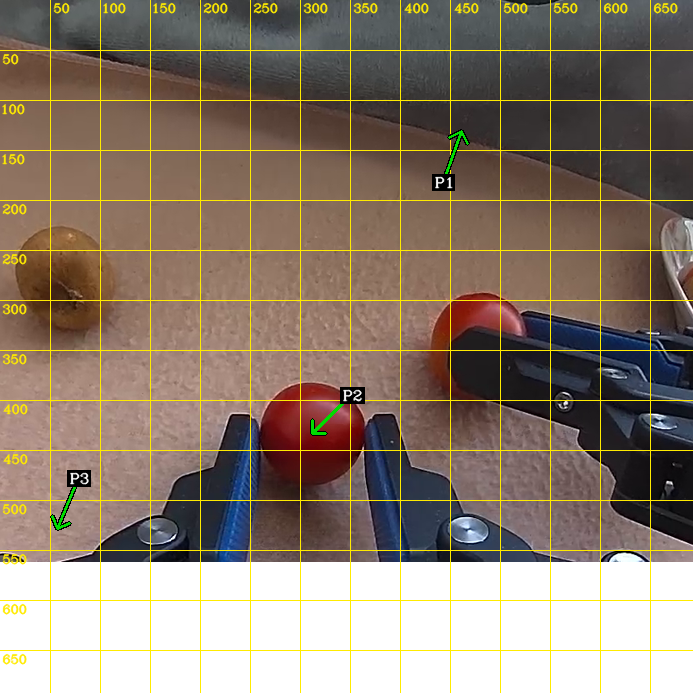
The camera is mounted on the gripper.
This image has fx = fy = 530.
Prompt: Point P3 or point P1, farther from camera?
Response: point P1

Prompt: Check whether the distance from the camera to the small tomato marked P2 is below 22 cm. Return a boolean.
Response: true

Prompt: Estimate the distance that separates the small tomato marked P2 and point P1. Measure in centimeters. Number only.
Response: 18.2

